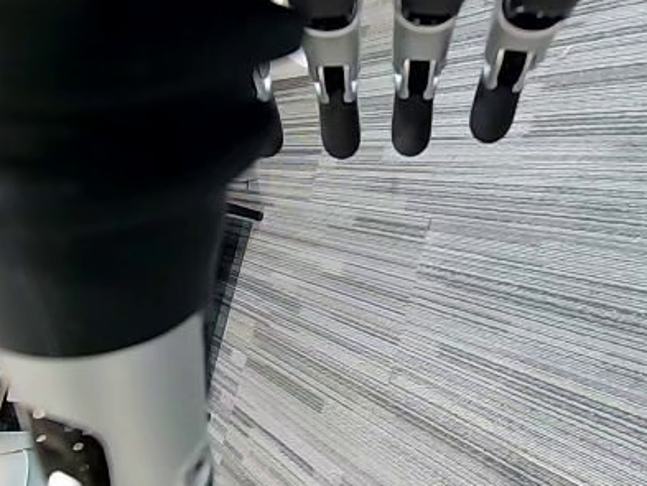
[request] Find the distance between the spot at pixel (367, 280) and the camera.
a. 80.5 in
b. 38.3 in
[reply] b. 38.3 in
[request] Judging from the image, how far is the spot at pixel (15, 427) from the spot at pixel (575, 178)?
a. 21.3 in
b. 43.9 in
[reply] b. 43.9 in
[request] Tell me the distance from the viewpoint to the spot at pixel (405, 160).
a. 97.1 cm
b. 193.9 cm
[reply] a. 97.1 cm
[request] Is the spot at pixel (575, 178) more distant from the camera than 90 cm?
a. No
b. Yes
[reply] a. No
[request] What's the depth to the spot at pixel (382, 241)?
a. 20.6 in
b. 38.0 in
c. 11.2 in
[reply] b. 38.0 in
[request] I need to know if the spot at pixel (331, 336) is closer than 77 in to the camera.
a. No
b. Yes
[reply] b. Yes
